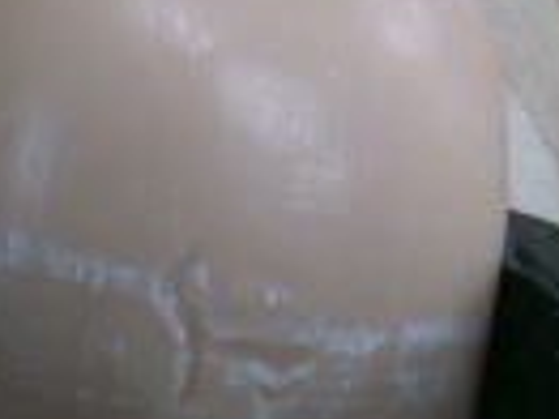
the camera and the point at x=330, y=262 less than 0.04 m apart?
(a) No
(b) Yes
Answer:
a
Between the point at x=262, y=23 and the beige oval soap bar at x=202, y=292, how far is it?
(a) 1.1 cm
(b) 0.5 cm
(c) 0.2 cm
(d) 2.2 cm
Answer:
d
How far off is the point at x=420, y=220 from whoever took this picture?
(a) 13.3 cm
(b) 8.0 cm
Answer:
b
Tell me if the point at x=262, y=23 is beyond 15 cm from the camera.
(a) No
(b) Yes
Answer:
a
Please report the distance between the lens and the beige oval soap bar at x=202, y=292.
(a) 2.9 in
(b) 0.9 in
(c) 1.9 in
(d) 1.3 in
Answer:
a
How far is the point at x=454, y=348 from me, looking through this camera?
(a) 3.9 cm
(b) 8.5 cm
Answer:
b
